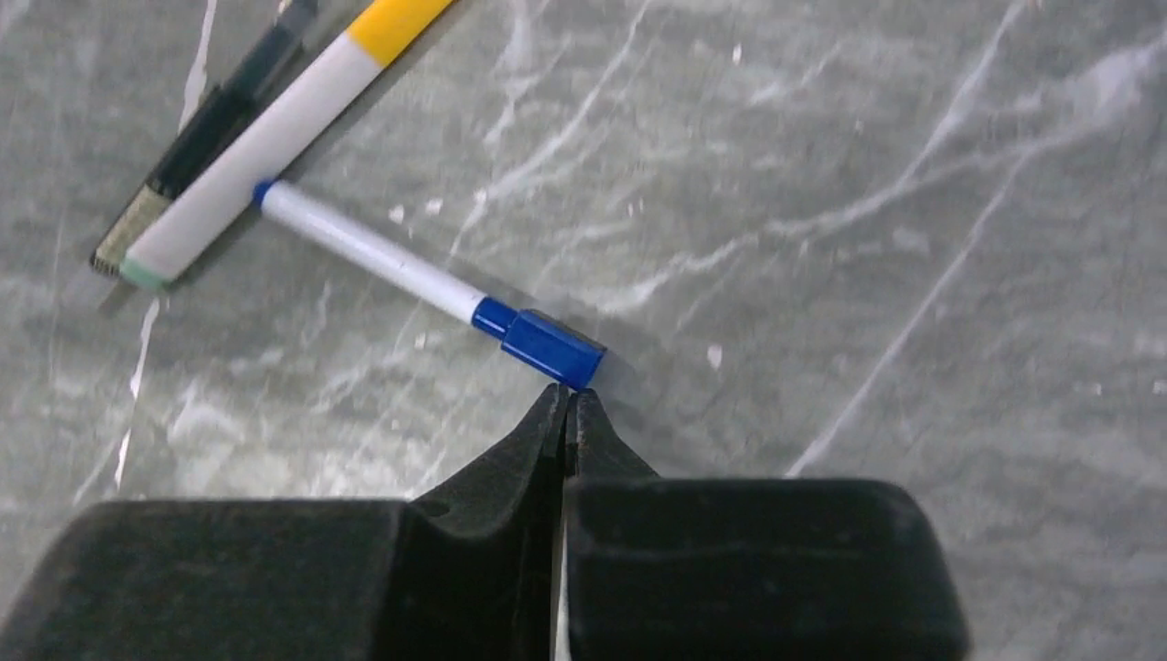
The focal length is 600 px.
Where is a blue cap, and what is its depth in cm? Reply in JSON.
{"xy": [551, 349], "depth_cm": 15.0}
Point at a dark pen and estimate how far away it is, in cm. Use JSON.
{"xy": [208, 131], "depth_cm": 16.2}
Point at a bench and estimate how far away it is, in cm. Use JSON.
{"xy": [896, 165], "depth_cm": 14.4}
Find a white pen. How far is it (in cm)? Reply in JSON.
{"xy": [370, 251], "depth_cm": 15.9}
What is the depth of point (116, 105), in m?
0.175
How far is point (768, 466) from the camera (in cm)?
15.2
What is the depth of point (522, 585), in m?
0.063
